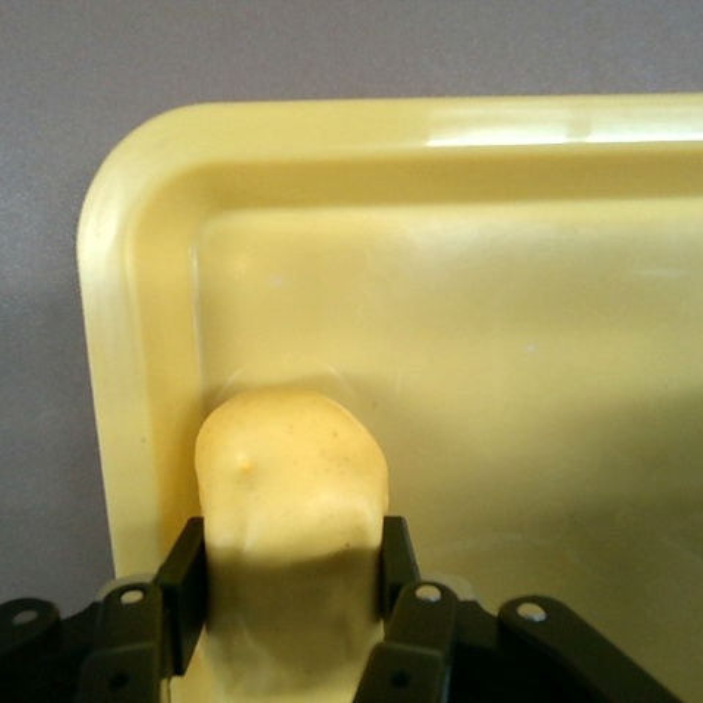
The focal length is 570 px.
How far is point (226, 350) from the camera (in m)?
0.185
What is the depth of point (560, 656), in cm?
9.5
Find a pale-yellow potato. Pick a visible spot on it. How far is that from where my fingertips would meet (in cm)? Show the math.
Where the fingertips would meet: at (296, 572), depth ≈ 16.4 cm
Pale-yellow potato: at (292, 475), depth ≈ 14.4 cm
Forward = object depth - fingertip depth = 14.4 - 16.4 = -2.0 cm
Right of the fingertips ≈ 0.0 cm
Down from the fingertips ≈ -3.3 cm
Total distance = √(forward² + right² + down²) = √((-2.0)² + 0.0² + (-3.3)²) = 3.9 cm
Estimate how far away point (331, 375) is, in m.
0.188
